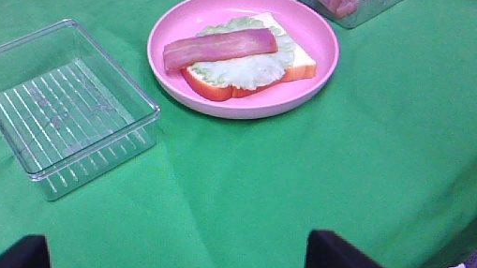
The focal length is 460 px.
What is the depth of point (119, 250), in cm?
39.3
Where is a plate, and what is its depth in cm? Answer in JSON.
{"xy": [209, 8], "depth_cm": 58.3}
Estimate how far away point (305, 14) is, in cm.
55.3
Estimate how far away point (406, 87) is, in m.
0.503
